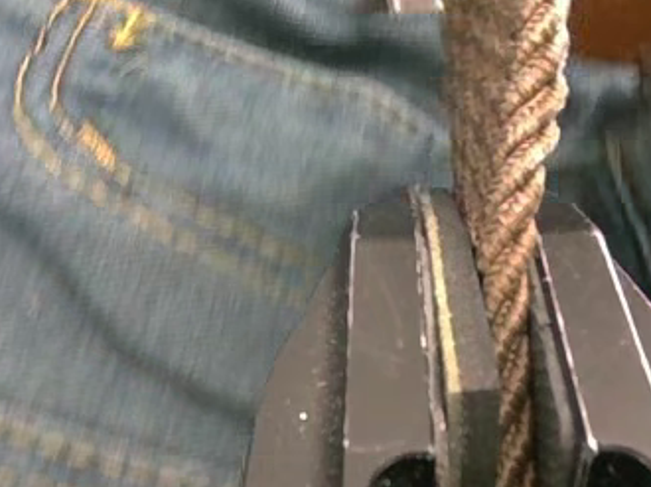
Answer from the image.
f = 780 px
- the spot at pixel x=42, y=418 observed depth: 12 cm.
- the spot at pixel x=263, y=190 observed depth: 14 cm.
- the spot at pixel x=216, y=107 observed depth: 14 cm.
